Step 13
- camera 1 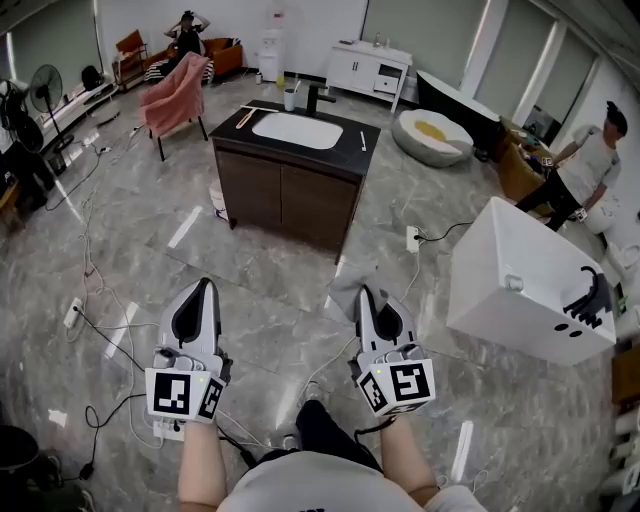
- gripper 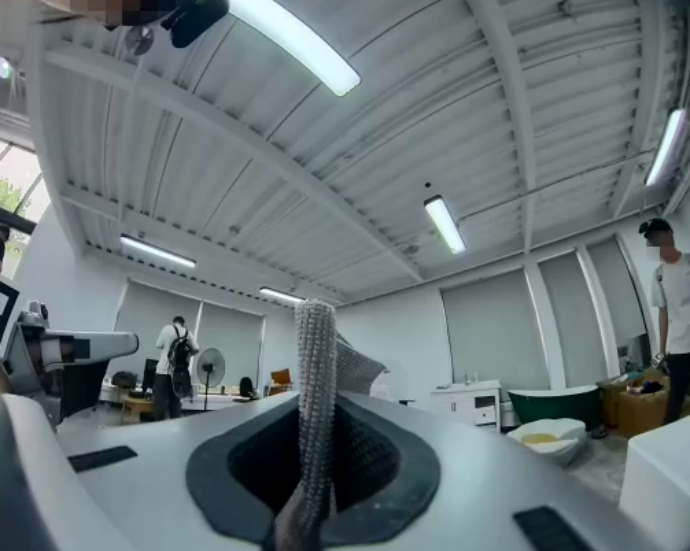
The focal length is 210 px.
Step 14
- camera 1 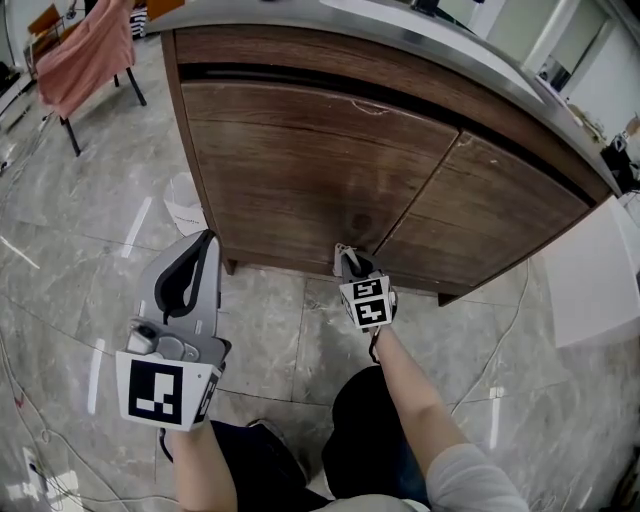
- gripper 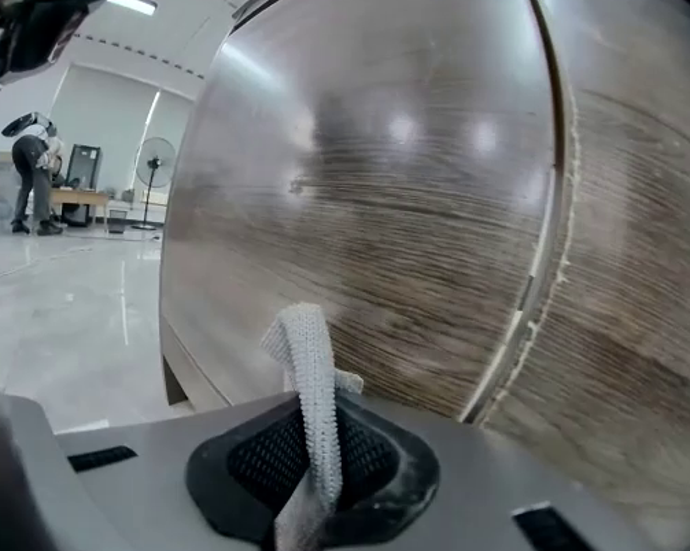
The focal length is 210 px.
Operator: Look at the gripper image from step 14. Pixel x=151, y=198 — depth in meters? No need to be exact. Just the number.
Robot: 2.7
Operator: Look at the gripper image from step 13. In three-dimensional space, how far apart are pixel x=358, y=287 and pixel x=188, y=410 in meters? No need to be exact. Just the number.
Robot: 4.5
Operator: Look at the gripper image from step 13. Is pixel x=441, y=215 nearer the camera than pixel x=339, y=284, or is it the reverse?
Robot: pixel x=441, y=215
